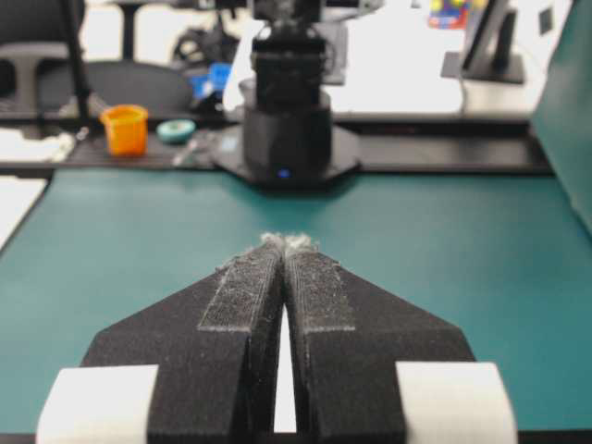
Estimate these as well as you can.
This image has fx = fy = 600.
**is the spot at pixel x=529, y=96 further away than 0.64 metres from cam
Write 1 for yes and 0 for no.**
1

**Would the spot at pixel x=227, y=42 be farther from the viewpoint than the spot at pixel x=540, y=319? Write 1 for yes and 0 for no.**
1

**From the spot at pixel x=279, y=110, how far is the spot at pixel x=302, y=132? No need to be exact.**
0.04 metres

**which is nearer, the spot at pixel x=279, y=110 or the spot at pixel x=198, y=143**
The spot at pixel x=279, y=110

